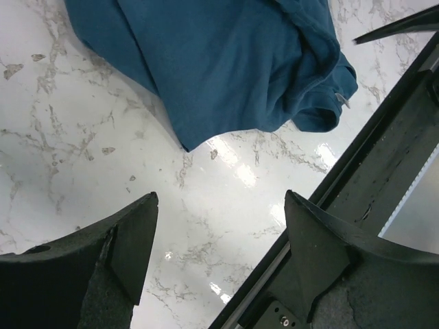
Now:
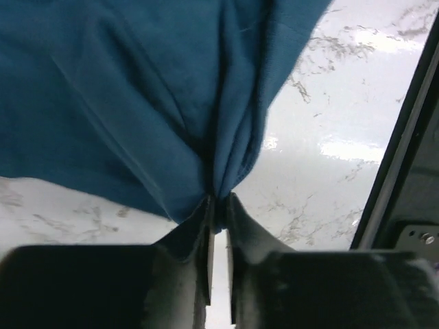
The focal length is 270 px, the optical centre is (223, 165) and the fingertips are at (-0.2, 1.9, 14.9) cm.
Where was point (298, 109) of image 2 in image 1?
[250, 166]
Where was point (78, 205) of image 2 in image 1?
[85, 123]
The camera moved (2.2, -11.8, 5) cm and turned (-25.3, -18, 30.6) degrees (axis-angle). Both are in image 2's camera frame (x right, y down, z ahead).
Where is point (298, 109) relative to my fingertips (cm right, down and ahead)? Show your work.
In image 1: (250, 166)
Lens distortion: small
With the camera's turn undone = (250, 166) rotated by (25.3, 18, -30.6) degrees = (307, -6)
Disparity in y = -6 − 109 = -115 px
Pixels from centre = -6 − 165 = -171 px
Depth = (focal length × move down − pixels from centre × move ahead) ÷ disparity = (270 × (-11.8) − (-171) × 5) ÷ (-115) = (-3186 − (-855)) ÷ (-115) = -2331 ÷ (-115) = 20.3 cm
Right of the camera = (x − centre x) × depth ÷ focal length = (298 − 223) × 20.3 ÷ 270 = 5.6 cm
Down from the camera = (y − centre y) × depth ÷ focal length = (109 − 165) × 20.3 ÷ 270 = -4.2 cm
From the fingertips = (right, down, depth) − fingertips = (5.6, -4.2, 20.3) − (-0.2, 1.9, 14.9) = (5.8, -6.1, 5.4) cm
Between the fingers? no
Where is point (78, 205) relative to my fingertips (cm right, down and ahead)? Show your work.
In image 1: (85, 123)
Lens distortion: small
With the camera's turn undone = (85, 123) rotated by (25.3, 18, -30.6) degrees = (135, 62)
Disparity in y = 62 − 205 = -143 px
Pixels from centre = 62 − 165 = -103 px
Depth = (focal length × move down − pixels from centre × move ahead) ÷ disparity = (270 × (-11.8) − (-103) × 5) ÷ (-143) = (-3186 − (-515)) ÷ (-143) = -2671 ÷ (-143) = 18.7 cm
Right of the camera = (x − centre x) × depth ÷ focal length = (78 − 223) × 18.7 ÷ 270 = -10.0 cm
Down from the camera = (y − centre y) × depth ÷ focal length = (205 − 165) × 18.7 ÷ 270 = 2.8 cm
From the fingertips = (right, down, depth) − fingertips = (-10.0, 2.8, 18.7) − (-0.2, 1.9, 14.9) = (-9.8, 0.9, 3.8) cm
Between the fingers? no
